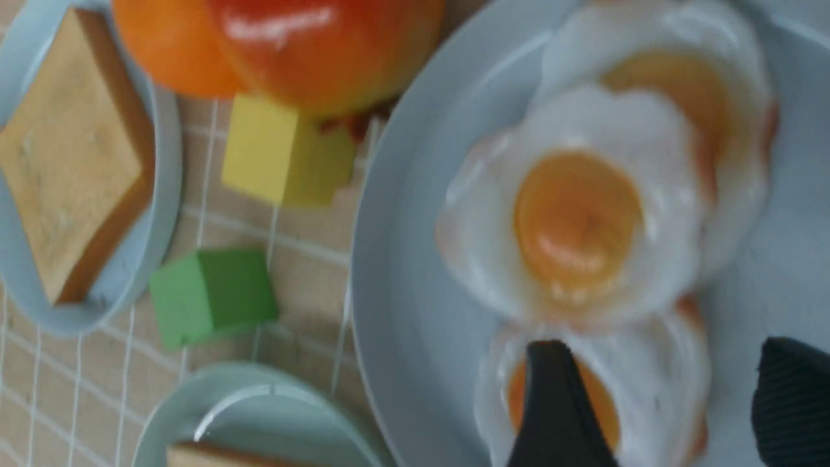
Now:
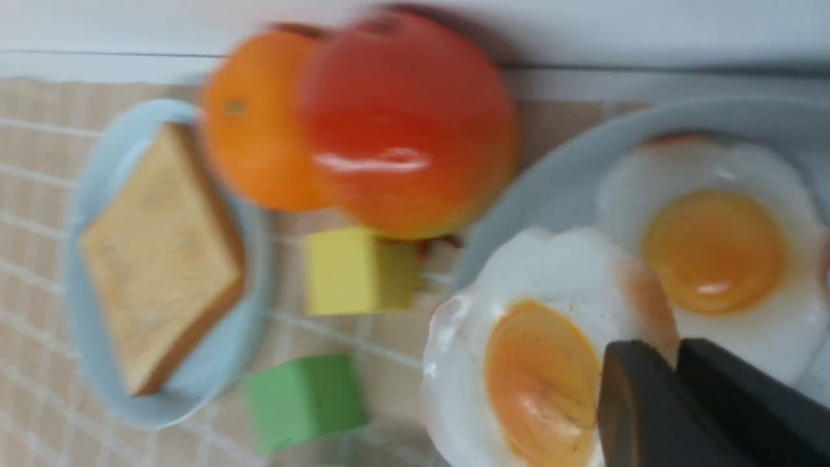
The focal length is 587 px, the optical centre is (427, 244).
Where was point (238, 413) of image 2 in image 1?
[157, 317]
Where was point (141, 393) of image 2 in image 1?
[61, 301]
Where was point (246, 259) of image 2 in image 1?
[155, 152]
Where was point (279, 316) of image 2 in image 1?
[191, 212]
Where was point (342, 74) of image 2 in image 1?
out of view
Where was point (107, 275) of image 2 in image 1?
[23, 179]
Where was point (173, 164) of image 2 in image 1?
[80, 55]
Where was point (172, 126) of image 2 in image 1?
[79, 14]
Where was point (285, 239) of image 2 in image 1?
[197, 132]
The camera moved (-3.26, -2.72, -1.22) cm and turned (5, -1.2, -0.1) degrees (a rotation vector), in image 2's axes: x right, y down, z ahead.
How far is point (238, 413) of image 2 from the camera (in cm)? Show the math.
In image 1: (157, 317)
Lens distortion: small
Without the rotation = (157, 317) rotated by (-5, 1.2, 0.1) degrees = (168, 368)
Disparity in x = 168 - 238 = -70 px
Pixels from centre = 168 - 427 = -259 px
Depth = (focal length × move right - pixels from centre × move ahead) / disparity = (587 × (-3.26) - (-259) × (-1.22)) / (-70) = (-1913.62 - 315.98) / (-70) = -2229.6 / (-70) = 31.9 cm
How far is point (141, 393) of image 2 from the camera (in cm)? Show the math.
In image 1: (61, 301)
Lens distortion: small
Without the rotation = (61, 301) rotated by (-5, 1.2, 0.1) degrees = (73, 352)
Disparity in x = 73 - 141 = -68 px
Pixels from centre = 73 - 427 = -354 px
Depth = (focal length × move right - pixels from centre × move ahead) / disparity = (587 × (-3.26) - (-354) × (-1.22)) / (-68) = (-1913.62 - 431.88) / (-68) = -2345.5 / (-68) = 34.5 cm
